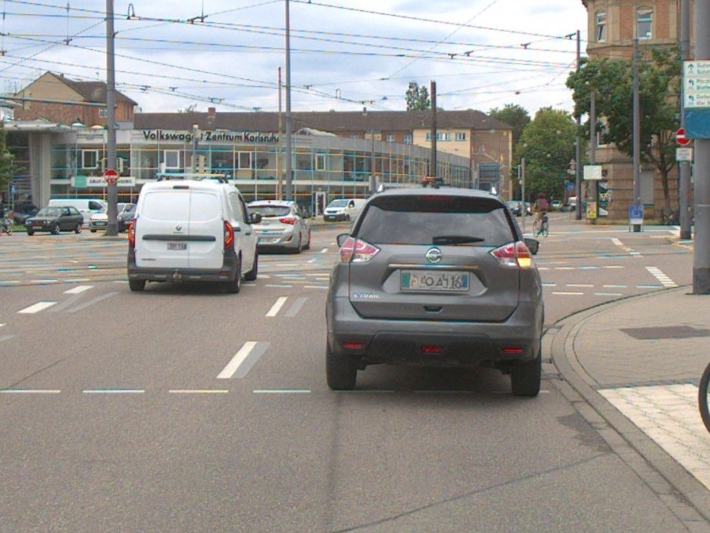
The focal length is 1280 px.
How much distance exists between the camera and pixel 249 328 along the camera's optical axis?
52.9 feet

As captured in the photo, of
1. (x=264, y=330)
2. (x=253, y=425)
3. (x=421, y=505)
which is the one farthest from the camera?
(x=264, y=330)

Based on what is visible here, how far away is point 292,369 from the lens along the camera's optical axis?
12.3 m

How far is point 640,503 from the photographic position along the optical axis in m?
6.93

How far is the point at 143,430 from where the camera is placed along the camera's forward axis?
891cm

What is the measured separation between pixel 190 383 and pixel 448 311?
8.62 ft

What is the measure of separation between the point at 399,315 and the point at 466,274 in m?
0.60

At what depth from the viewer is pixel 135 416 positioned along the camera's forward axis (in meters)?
9.50

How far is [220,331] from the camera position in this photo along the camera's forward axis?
15642mm

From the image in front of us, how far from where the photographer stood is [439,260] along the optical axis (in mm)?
9775

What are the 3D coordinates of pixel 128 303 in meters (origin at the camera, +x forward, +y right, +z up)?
(19.03, -3.38, -0.52)

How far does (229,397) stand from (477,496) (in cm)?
389

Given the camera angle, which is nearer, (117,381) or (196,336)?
(117,381)

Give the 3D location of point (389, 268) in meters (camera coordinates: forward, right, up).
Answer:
(9.89, 0.27, -0.01)

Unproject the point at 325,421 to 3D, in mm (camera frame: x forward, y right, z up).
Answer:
(9439, -217, -1083)

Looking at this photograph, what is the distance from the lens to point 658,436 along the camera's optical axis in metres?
8.86

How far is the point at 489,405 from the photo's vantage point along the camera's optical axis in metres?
10.3

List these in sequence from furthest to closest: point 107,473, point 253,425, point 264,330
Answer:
1. point 264,330
2. point 253,425
3. point 107,473

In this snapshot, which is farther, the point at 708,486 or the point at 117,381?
the point at 117,381

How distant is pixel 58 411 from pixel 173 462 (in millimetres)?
2183

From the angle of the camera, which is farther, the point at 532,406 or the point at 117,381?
the point at 117,381

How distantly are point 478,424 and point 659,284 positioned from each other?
1539 centimetres

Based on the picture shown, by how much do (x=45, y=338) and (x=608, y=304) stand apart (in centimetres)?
929
